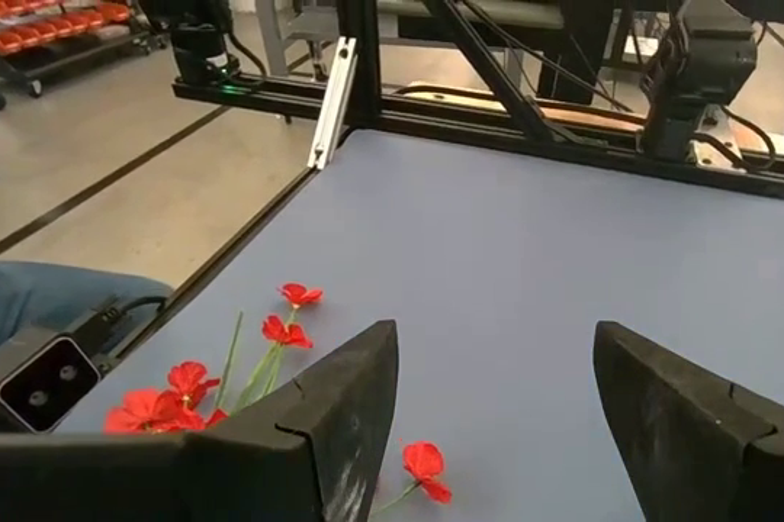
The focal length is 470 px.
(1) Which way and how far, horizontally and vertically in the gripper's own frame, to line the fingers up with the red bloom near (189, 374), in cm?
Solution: Left: 17.0 cm; down: 10.5 cm.
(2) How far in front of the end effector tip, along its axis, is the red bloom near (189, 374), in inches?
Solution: About 5.6 in.
